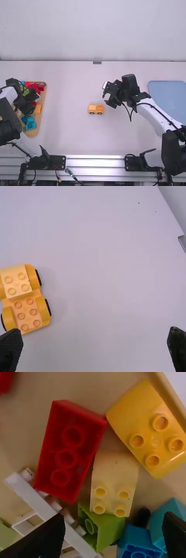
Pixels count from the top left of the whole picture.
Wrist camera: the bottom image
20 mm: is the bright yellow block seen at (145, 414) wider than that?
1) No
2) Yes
2)
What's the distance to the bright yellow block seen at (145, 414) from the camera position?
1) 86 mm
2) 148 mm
1)
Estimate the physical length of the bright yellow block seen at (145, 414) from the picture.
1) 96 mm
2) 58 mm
2)
